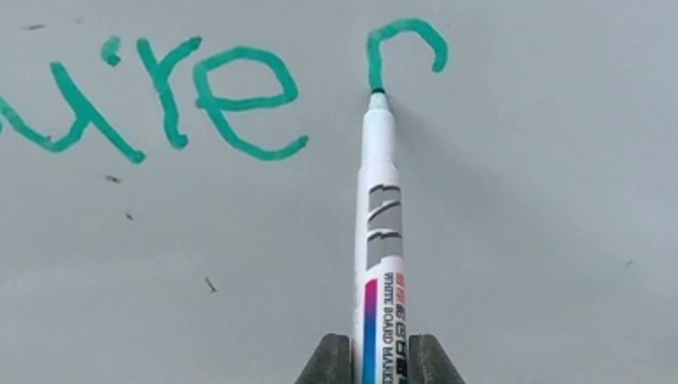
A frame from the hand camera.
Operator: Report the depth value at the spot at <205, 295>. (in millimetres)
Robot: 249 mm.
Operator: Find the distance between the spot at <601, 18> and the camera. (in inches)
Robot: 7.2 in.
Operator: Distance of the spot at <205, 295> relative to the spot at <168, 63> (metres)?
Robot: 0.084 m.
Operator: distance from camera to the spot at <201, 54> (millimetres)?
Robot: 195 mm.
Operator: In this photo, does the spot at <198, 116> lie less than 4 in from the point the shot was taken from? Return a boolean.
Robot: False
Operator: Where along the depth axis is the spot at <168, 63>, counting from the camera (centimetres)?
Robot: 19.7 cm.
